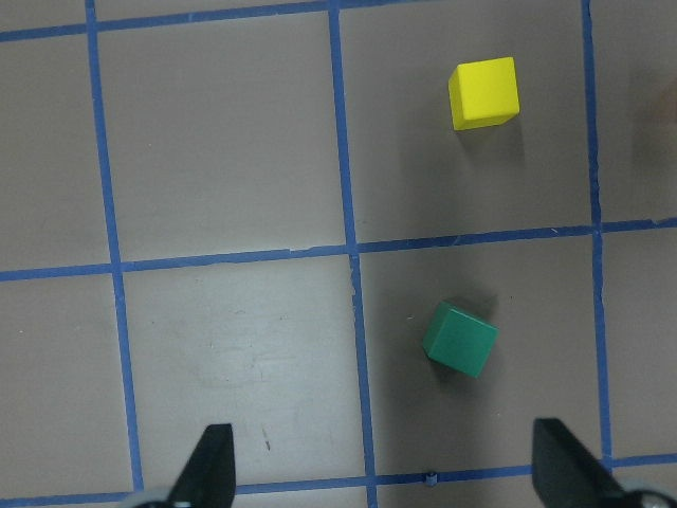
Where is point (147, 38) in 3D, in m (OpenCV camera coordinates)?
(-0.186, -0.199, 0.460)

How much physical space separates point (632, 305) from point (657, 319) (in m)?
0.03

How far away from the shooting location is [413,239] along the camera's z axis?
47.8 cm

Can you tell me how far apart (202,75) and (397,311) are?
0.955 feet

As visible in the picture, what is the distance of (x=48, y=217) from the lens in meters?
0.48

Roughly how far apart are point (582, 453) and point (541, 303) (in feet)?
1.26

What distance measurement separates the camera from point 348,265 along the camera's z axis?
482mm

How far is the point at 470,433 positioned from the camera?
0.50 m

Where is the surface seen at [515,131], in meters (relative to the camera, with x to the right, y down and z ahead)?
(0.158, -0.113, 0.463)

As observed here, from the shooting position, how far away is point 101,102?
0.47m

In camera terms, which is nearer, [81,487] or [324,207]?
[324,207]

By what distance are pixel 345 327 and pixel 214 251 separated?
149 millimetres

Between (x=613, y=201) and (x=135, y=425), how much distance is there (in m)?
0.52

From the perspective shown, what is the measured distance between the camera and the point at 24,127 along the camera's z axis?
1.550 feet

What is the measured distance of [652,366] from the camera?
19.17 inches

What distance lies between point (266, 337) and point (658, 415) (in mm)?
400

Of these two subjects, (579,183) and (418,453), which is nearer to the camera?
(579,183)

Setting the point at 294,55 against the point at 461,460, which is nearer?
the point at 294,55

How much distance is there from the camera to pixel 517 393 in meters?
0.49

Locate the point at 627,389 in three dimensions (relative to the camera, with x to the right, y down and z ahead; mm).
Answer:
(279, 137, 490)

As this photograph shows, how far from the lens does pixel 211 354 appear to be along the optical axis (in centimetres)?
49.4
